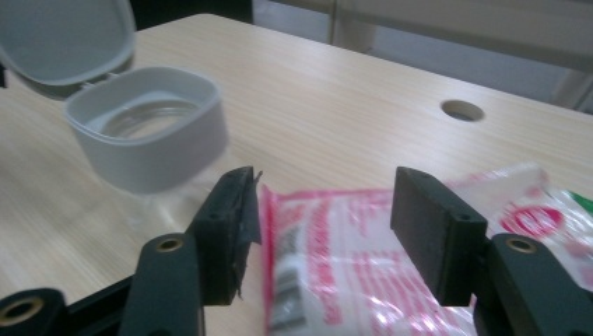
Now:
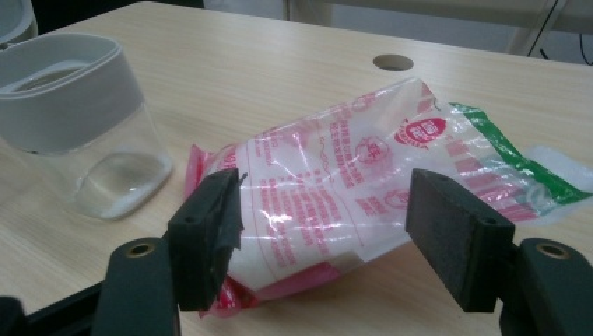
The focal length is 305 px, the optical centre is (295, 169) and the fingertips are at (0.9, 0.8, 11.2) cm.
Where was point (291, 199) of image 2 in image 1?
[391, 283]
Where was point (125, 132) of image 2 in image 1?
[207, 173]
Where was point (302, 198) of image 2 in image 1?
[403, 283]
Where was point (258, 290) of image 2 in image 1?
out of view
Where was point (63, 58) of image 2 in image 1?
[156, 88]
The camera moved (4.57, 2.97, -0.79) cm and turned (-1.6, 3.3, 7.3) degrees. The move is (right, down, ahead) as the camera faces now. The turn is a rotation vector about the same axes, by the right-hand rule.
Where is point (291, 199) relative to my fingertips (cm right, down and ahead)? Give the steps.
Same point in image 1: (391, 283)
Lens distortion: small
Corrected for the turn = (391, 283) rotated by (1.6, -3.3, -7.3) degrees = (384, 260)
Disparity in x = 384 − 291 = 93 px
Pixels from centre = 384 − 295 = 89 px
Depth = (focal length × move right − pixels from centre × move ahead) ÷ disparity = (305 × 4.57 − 89 × (-0.79)) ÷ 93 = (1393.85 − (-70.31)) ÷ 93 = 1464.16 ÷ 93 = 15.7 cm
Right of the camera = (x − centre x) × depth ÷ focal length = (291 − 295) × 15.7 ÷ 305 = -0.2 cm
Down from the camera = (y − centre y) × depth ÷ focal length = (199 − 169) × 15.7 ÷ 305 = 1.5 cm
Offset = (right, down, depth) − fingertips = (-0.2, 1.5, 15.7) − (0.9, 0.8, 11.2) = (-1.1, 0.7, 4.5) cm
Would closing now pinch that exact spot? no
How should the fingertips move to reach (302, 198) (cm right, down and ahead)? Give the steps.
Same point in image 1: (403, 283)
Lens distortion: small
Corrected for the turn = (403, 283) rotated by (1.6, -3.3, -7.3) degrees = (395, 258)
Disparity in x = 395 − 302 = 93 px
Pixels from centre = 395 − 295 = 100 px
Depth = (focal length × move right − pixels from centre × move ahead) ÷ disparity = (305 × 4.57 − 100 × (-0.79)) ÷ 93 = (1393.85 − (-79)) ÷ 93 = 1472.85 ÷ 93 = 15.8 cm
Right of the camera = (x − centre x) × depth ÷ focal length = (302 − 295) × 15.8 ÷ 305 = 0.4 cm
Down from the camera = (y − centre y) × depth ÷ focal length = (198 − 169) × 15.8 ÷ 305 = 1.5 cm
Offset = (right, down, depth) − fingertips = (0.4, 1.5, 15.8) − (0.9, 0.8, 11.2) = (-0.5, 0.7, 4.6) cm
Would closing now pinch that exact spot? no
